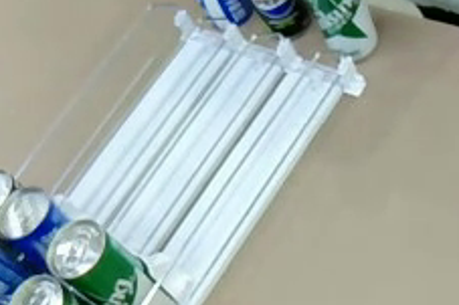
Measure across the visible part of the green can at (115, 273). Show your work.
Actual size ≈ 4.8 cm
Opposite edges: (94, 302), (131, 254)
Apparent size = √((131 − 94)² + (302 − 254)²) = 61 px
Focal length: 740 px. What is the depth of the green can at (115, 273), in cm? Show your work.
Distance = focal length × actual size / apparent size = 740 × 4.8 / 61 = 58.2 cm
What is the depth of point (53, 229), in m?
0.600
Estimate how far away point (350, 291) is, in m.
0.609
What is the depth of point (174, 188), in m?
0.723
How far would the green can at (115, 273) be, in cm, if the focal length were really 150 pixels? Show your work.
Distance = focal length × actual size / apparent size = 150 × 4.8 / 61 = 11.8 cm
